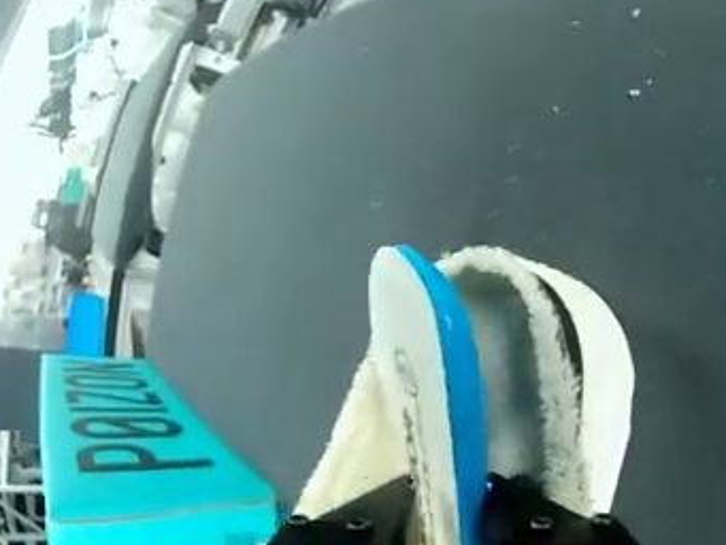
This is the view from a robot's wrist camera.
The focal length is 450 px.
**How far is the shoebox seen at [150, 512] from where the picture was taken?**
21.2 cm

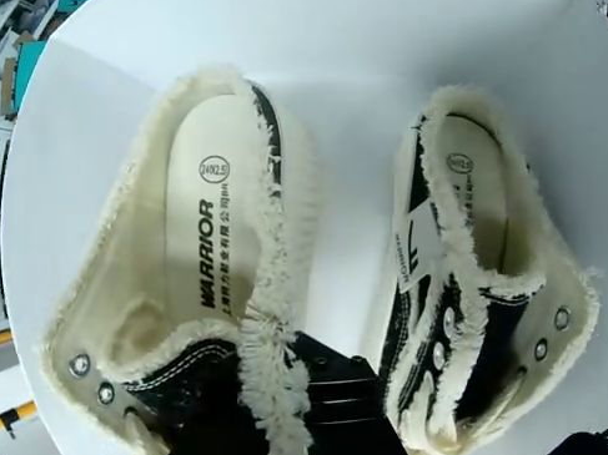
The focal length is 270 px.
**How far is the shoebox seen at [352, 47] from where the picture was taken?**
14.6 cm

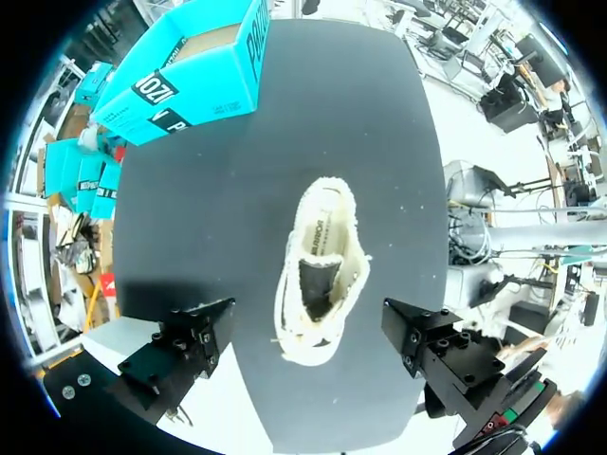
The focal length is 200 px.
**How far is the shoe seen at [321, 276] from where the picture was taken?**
21.3 cm

